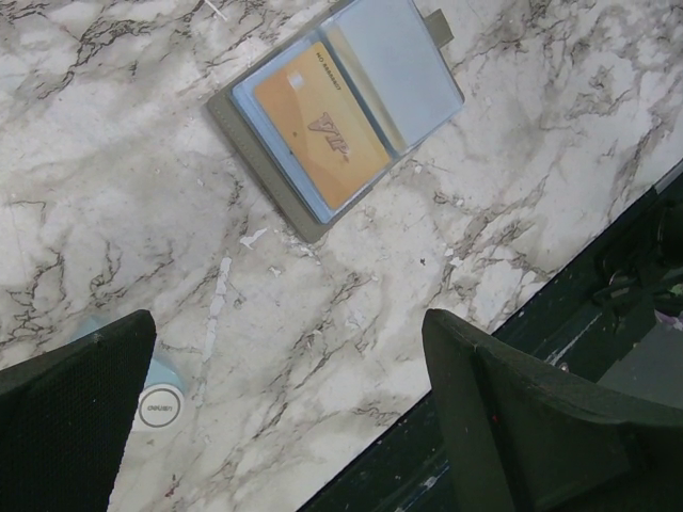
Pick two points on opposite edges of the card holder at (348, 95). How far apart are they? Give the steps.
Actual span ≈ 9.7 cm
Edges: (300, 32), (397, 159)
Apparent span = √((397 - 300)² + (159 - 32)²) = 160 px
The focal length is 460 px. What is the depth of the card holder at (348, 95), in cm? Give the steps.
Distance from the camera = focal length × actual span / apparent span = 460 × 9.7 / 160 = 27.9 cm
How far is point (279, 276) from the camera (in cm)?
28.9
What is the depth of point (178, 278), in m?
0.26
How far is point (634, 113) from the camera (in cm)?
42.3
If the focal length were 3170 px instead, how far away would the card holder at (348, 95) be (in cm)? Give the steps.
Distance from the camera = focal length × actual span / apparent span = 3170 × 9.7 / 160 = 192.2 cm
